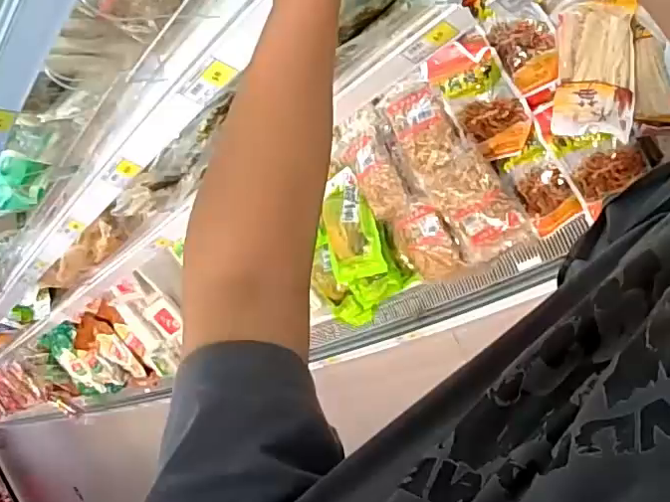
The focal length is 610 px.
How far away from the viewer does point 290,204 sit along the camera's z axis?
0.389 meters

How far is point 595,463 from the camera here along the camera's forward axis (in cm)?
20.4

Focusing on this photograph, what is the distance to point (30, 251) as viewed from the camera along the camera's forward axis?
3.774 ft

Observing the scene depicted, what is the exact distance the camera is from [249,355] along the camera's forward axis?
33.5cm

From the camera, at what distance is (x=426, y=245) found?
3.775ft

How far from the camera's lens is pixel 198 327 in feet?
1.200

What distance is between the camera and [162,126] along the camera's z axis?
743 millimetres

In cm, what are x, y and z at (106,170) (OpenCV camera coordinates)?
(-33.1, -10.7, 83.4)

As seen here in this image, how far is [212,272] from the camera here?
0.369m

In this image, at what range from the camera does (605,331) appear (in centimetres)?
32.0

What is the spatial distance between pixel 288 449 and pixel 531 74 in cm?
77.5

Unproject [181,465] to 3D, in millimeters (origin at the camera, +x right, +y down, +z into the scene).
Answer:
(-77, 114, 295)

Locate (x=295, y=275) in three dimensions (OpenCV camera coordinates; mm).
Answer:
(-25, 16, 397)
